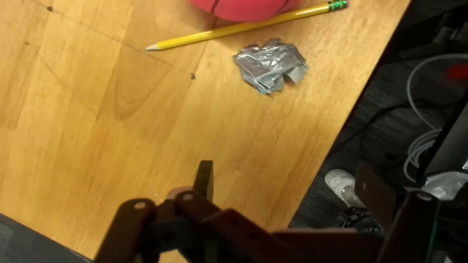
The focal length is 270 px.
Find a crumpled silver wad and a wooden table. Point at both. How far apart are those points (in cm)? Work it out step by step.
Crumpled silver wad: at (270, 65), depth ≈ 22.4 cm
Wooden table: at (146, 146), depth ≈ 27.2 cm
Gap in the image plane ≈ 13.9 cm
Depth gap = 27.2 − 22.4 = 4.8 cm
Straight-line distance = √(gap in the image plane² + depth gap²) = √(13.9² + 4.8²) = 14.7 cm
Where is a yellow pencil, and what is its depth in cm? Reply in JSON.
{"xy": [201, 35], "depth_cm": 24.5}
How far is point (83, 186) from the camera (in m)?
0.288
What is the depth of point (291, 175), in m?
0.257
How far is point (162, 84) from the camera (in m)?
0.261
